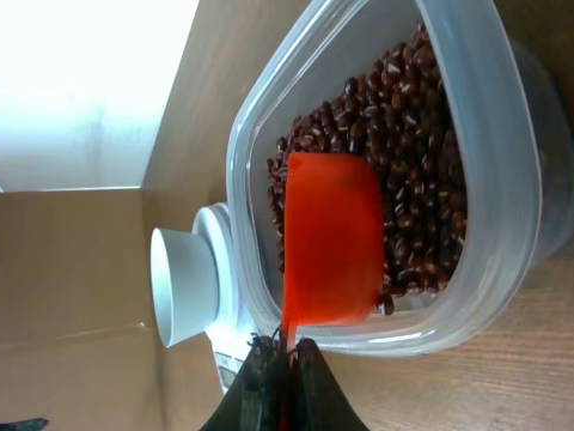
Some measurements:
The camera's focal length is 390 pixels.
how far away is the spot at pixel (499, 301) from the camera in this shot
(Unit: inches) 3.3 inches, roughly.
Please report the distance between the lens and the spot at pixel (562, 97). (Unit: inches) I'd say 5.2 inches.
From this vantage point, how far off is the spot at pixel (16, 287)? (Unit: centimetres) The camera is 102.7 centimetres from the spot at pixel (16, 287).
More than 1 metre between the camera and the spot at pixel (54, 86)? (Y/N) N.
